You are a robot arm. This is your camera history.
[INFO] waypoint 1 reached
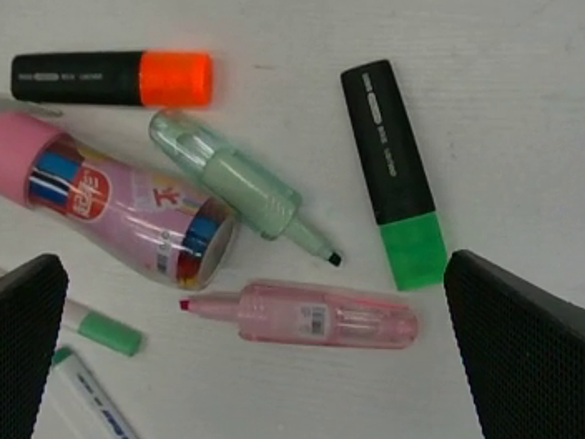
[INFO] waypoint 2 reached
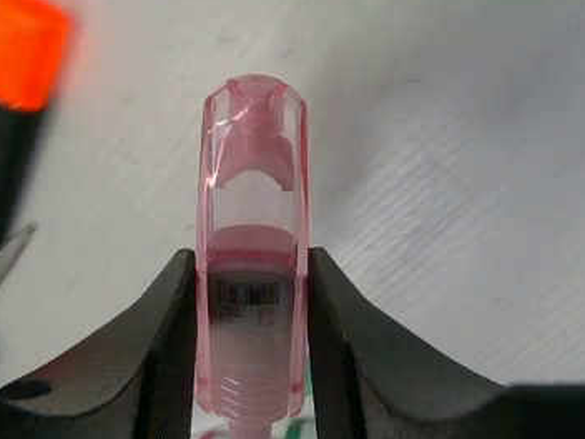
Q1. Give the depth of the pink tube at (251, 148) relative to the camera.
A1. Approximately 128 mm.

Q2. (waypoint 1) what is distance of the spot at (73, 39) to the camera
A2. Approximately 328 mm.

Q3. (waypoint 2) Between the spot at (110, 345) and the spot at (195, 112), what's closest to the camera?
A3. The spot at (110, 345).

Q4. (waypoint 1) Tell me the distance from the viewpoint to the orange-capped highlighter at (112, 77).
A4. Approximately 311 mm.

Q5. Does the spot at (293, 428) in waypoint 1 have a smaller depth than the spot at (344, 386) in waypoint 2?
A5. No.

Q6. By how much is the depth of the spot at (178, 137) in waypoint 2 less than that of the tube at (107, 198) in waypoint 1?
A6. 78 mm.

